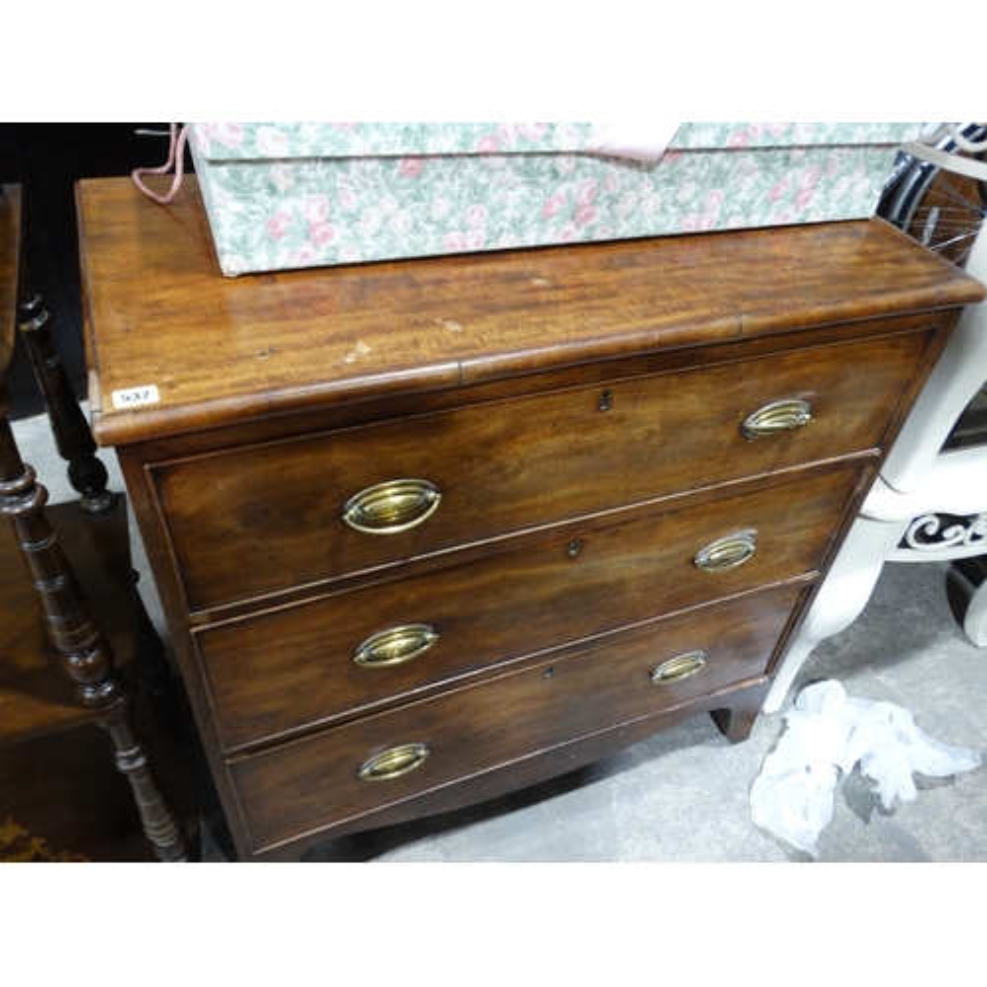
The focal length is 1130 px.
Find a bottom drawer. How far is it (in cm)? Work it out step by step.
Location: (502, 717)
Edges: (241, 808), (798, 595)
Size in the image = √((798 − 241)² + (808 − 595)²) = 596 px
True size ≈ 76.1 cm
Distance from the camera = focal length × true size / size in the image = 1130 × 76.1 / 596 = 144.3 cm
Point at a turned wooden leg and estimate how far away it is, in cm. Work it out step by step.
Location: (64, 407)
Edges: (22, 273), (99, 514)
Size in the image = √((99 − 22)² + (514 − 273)²) = 253 px
True size ≈ 31.7 cm
Distance from the camera = focal length × true size / size in the image = 1130 × 31.7 / 253 = 141.6 cm
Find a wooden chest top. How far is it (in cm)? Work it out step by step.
Location: (441, 312)
Edges: (93, 336), (970, 281)
Size in the image = √((970 − 93)² + (336 − 281)²) = 879 px
True size ≈ 84.4 cm
Distance from the camera = focal length × true size / size in the image = 1130 × 84.4 / 879 = 108.5 cm
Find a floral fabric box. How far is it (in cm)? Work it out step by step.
Location: (522, 182)
Edges: (202, 194), (889, 170)
Size in the image = √((889 − 202)² + (194 − 170)²) = 687 px
True size ≈ 68.4 cm
Distance from the camera = focal length × true size / size in the image = 1130 × 68.4 / 687 = 112.5 cm
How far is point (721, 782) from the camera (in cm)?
177.0
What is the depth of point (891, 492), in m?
1.54
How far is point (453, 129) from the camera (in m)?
1.07
